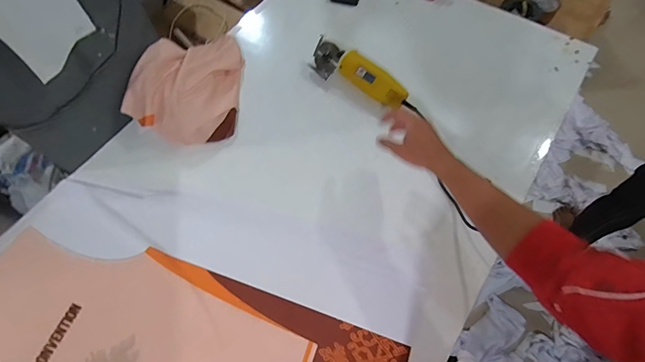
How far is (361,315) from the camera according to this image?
2.026ft

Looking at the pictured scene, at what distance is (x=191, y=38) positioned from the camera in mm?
1032

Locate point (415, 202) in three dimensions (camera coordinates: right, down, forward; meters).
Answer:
(0.181, 0.042, 0.678)

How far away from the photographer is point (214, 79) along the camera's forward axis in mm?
767

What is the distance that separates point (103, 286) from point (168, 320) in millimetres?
138

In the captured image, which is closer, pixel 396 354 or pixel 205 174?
pixel 396 354

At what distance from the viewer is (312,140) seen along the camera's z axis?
0.742 m

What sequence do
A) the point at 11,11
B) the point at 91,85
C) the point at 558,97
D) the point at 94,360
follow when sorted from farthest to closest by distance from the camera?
the point at 558,97
the point at 91,85
the point at 94,360
the point at 11,11

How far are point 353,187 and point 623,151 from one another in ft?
5.011

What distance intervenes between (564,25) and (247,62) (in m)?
0.958

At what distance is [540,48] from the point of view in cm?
83.7

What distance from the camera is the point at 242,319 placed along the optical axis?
0.594 m

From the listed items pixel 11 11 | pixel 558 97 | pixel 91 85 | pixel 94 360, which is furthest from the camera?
pixel 558 97

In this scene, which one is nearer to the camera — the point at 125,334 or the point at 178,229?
the point at 125,334

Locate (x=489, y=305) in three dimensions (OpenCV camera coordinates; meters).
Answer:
(0.637, 0.477, 1.334)

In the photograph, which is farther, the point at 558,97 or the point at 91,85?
the point at 558,97

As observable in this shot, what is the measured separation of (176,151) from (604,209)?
1.392 metres

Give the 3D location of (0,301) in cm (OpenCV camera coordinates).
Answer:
(-55.4, 20.7, 60.2)

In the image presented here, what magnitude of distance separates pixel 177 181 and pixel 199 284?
217 mm

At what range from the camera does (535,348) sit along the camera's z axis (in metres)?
1.254

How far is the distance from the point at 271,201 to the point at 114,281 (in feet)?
1.019

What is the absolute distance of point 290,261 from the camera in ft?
2.162

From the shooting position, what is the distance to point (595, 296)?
0.336 meters
